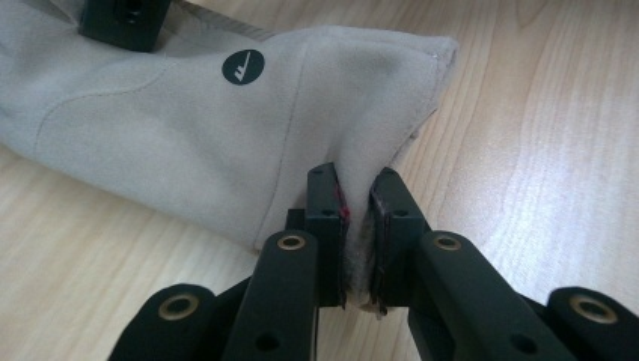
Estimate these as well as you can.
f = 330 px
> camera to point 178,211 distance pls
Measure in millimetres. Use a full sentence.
The depth of point 178,211 is 134 mm.
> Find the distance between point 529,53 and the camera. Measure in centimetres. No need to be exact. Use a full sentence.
The range from the camera to point 529,53 is 15 cm.
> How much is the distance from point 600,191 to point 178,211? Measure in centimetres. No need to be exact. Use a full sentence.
Point 178,211 lies at a distance from point 600,191 of about 17 cm.
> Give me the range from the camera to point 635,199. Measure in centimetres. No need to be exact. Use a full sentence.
Point 635,199 sits 12 cm from the camera.
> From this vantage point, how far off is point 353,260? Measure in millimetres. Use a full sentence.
The distance from the camera to point 353,260 is 90 mm.
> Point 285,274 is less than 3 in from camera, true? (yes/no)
Yes
